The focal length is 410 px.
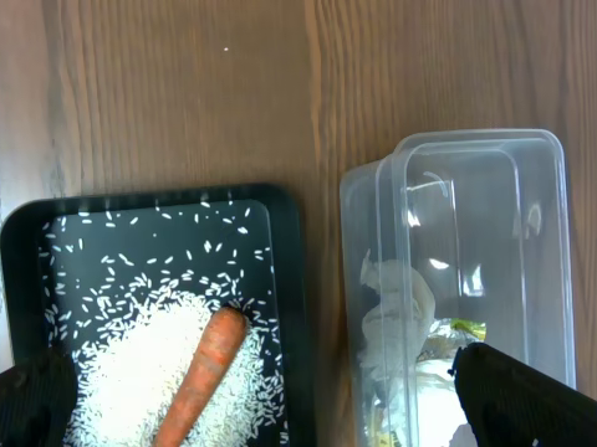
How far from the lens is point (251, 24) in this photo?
311 millimetres

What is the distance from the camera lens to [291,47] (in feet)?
1.060

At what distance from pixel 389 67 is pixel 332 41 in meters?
0.056

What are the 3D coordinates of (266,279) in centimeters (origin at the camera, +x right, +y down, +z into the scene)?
(-2.6, 4.5, 31.7)

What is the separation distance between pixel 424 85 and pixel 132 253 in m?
0.285

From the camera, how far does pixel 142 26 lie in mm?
281

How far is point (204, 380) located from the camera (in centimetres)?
27.9

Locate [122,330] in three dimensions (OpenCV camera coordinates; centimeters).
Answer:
(-12.7, 7.7, 27.9)

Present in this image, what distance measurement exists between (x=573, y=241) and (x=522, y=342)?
0.548ft

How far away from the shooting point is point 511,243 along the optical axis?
0.329 meters

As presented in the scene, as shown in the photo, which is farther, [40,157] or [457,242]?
[457,242]

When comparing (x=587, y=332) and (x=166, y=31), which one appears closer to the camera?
(x=166, y=31)

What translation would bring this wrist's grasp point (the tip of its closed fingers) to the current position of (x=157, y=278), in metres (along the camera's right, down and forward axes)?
(-0.094, 0.007, 0.193)

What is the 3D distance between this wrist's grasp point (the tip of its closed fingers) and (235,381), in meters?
0.236

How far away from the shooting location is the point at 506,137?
10.81 inches

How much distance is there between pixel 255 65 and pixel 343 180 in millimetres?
115

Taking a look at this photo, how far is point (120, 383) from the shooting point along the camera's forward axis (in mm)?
278

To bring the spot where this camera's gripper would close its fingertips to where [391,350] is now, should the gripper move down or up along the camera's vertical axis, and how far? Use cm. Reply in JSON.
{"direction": "down", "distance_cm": 5.7}

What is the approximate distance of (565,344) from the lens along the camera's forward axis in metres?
0.303

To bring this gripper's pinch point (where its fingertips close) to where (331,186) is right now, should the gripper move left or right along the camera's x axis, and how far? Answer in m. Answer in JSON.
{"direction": "right", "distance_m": 0.036}

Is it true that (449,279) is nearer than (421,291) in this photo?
No

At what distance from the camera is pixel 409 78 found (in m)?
0.362

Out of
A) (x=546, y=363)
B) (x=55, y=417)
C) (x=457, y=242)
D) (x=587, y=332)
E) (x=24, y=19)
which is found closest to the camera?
(x=55, y=417)

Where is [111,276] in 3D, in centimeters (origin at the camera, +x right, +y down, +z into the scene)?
(-13.4, 3.8, 27.6)

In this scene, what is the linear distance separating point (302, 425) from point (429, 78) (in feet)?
1.031

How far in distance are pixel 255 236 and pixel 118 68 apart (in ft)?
0.517

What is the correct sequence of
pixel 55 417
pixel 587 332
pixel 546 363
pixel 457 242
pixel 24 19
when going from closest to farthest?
pixel 55 417
pixel 24 19
pixel 546 363
pixel 457 242
pixel 587 332
